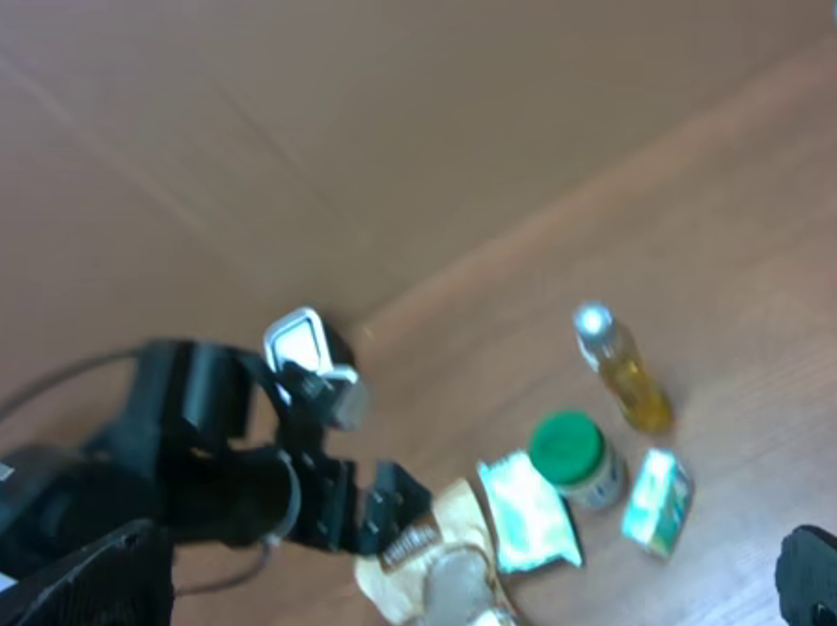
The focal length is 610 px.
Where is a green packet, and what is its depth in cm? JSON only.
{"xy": [658, 502], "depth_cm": 49.7}
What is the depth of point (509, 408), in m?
0.678
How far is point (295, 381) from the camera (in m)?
0.454
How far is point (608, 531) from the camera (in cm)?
55.4
